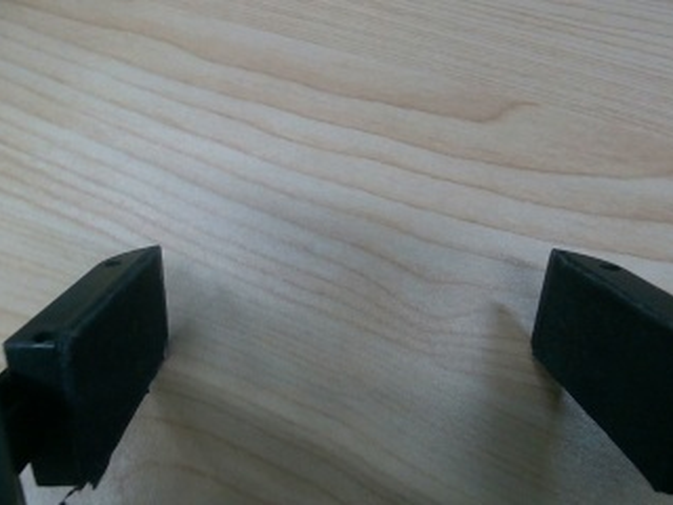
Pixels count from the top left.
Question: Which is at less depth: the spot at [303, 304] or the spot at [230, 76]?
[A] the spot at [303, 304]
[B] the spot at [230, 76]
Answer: [A] the spot at [303, 304]

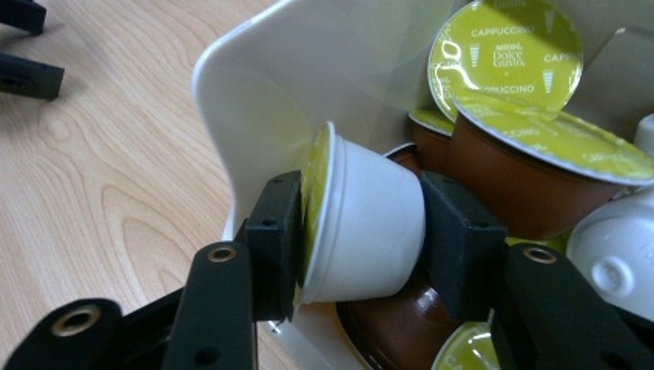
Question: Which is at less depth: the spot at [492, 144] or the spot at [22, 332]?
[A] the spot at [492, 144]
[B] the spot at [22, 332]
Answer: [A] the spot at [492, 144]

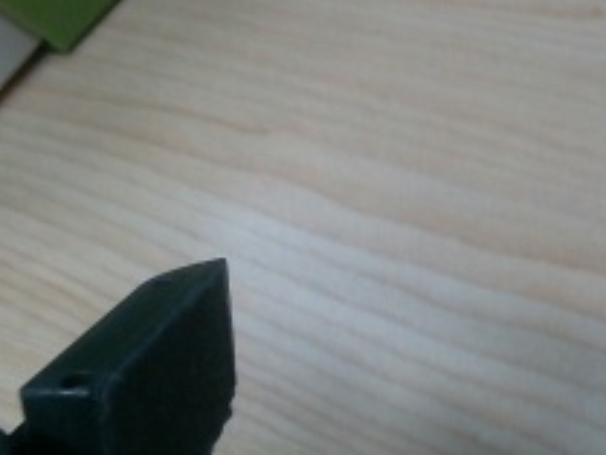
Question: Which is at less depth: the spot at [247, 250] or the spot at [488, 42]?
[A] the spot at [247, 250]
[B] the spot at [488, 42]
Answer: [A] the spot at [247, 250]

